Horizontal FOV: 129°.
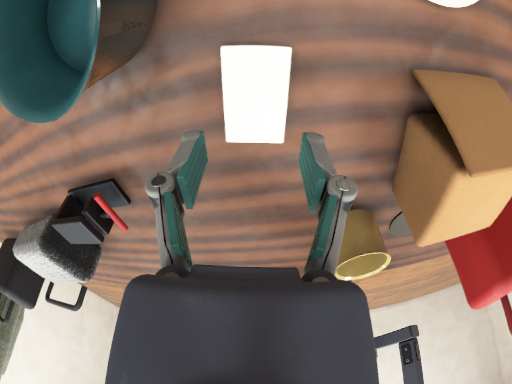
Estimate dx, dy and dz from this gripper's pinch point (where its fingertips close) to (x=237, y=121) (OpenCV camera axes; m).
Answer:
(-0.016, -0.048, 0.079)

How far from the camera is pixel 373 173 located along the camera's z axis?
0.263 metres

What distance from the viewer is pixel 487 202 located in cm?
15.3

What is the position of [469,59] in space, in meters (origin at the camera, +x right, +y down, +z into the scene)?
(0.232, -0.144, 0.138)

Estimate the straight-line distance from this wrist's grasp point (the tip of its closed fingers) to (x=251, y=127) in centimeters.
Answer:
9.4

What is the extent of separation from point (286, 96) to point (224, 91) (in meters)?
0.056

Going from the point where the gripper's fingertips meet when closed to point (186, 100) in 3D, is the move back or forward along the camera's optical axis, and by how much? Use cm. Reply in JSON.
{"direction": "forward", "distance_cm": 6.7}

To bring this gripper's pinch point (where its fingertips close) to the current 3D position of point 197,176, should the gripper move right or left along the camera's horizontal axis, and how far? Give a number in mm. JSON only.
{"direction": "left", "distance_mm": 31}

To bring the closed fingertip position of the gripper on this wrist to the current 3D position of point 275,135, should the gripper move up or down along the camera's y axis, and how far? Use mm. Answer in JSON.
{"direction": "up", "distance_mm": 36}

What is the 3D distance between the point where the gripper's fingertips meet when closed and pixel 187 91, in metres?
0.114

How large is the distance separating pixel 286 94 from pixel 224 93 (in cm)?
5.6

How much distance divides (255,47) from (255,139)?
0.307 feet

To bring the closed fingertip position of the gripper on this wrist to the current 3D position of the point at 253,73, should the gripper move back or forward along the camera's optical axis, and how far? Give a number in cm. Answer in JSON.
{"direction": "forward", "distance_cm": 4.4}

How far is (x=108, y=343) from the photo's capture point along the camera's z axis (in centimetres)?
361.6

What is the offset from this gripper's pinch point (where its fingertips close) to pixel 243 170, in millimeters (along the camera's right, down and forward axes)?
(-13, -4, 131)

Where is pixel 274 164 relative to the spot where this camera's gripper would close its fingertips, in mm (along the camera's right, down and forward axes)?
(23, -10, 123)

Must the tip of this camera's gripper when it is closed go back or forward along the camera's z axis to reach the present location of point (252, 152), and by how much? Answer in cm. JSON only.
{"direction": "forward", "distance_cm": 11.2}

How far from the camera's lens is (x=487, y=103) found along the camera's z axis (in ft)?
0.424

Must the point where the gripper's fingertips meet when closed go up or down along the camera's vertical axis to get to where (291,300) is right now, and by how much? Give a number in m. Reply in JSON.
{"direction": "down", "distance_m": 0.048}

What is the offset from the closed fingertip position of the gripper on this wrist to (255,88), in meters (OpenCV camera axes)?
(0.002, -0.071, 0.054)
